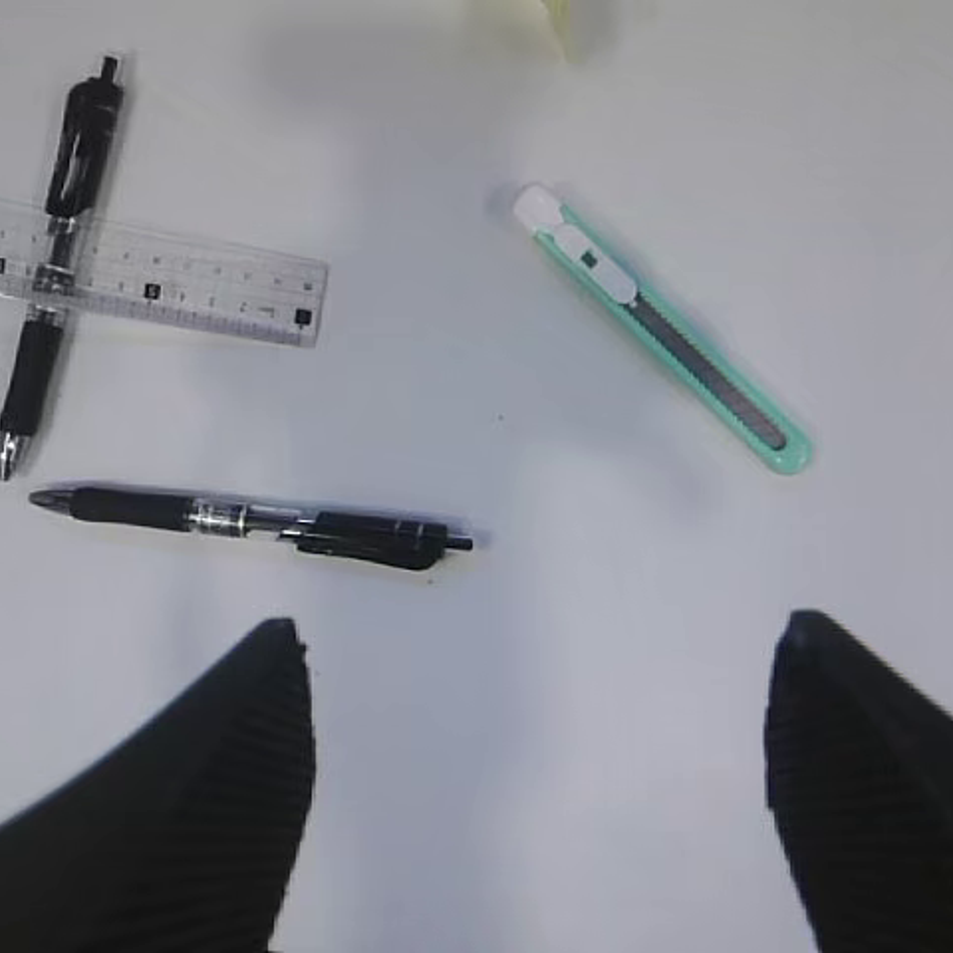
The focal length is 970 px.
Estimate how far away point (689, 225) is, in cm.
32.8
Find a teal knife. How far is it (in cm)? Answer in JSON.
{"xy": [666, 328], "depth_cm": 31.8}
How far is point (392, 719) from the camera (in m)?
0.32
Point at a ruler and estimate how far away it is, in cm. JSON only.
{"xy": [120, 271], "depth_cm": 33.3}
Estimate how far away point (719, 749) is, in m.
0.32
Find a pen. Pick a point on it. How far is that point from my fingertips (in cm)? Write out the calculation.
Where the fingertips would meet: at (532, 643), depth ≈ 12.1 cm
Pen: at (251, 519), depth ≈ 32.0 cm
Ahead = object depth - fingertip depth = 32.0 - 12.1 = 19.9 cm
Right of the fingertips ≈ -9.4 cm
Down from the fingertips ≈ 0.1 cm
Straight-line distance = sqrt(ahead^2 + right^2 + down^2) = sqrt(19.9^2 + (-9.4)^2 + 0.1^2) = 22.0 cm
